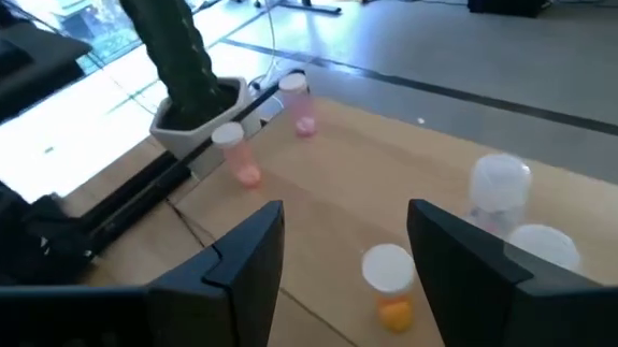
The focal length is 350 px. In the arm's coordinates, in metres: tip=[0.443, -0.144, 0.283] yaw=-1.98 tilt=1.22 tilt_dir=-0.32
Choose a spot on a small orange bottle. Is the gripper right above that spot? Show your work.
Small orange bottle: at (390, 282)
Going straight down, the gripper lands: below the image
Gap right in the image ≈ 0.006 m
Gap up in the image ≈ 0.018 m
Image right, in the arm's axes = (cos(yaw), sin(yaw)) = (cos(-1.98), sin(-1.98)) = (-0.398, -0.917)
Image up, in the arm's axes = (-sin(yaw), cos(yaw)) = (0.917, -0.398)
Move = gap right * image right + gap up * image up = 0.006 * (-0.398, -0.917) + 0.018 * (0.917, -0.398) = (0.014, -0.013) m
Target = tip + move = (0.443, -0.144) + (0.014, -0.013) = (0.457, -0.157) m
Length of the move = sqrt(0.014^2 + (-0.013)^2) = 0.019 m
Lined up (within 0.02 m)? 0.019 < 0.02, so yes
